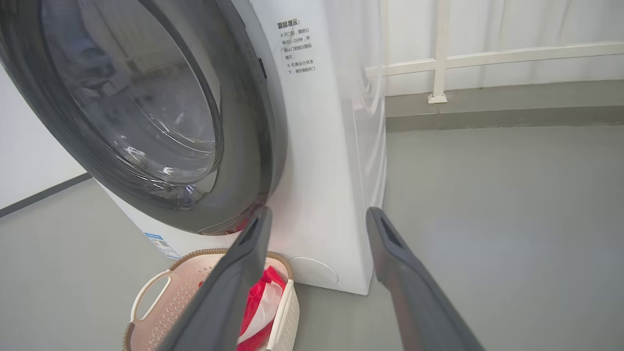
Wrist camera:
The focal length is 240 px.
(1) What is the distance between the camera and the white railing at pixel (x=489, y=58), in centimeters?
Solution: 75.7 centimeters
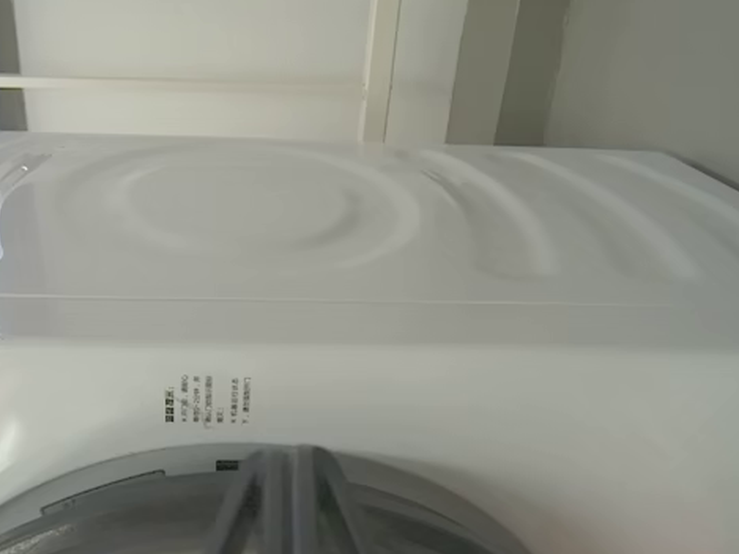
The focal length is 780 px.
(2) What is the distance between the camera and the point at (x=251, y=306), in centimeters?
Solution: 39.7 centimeters
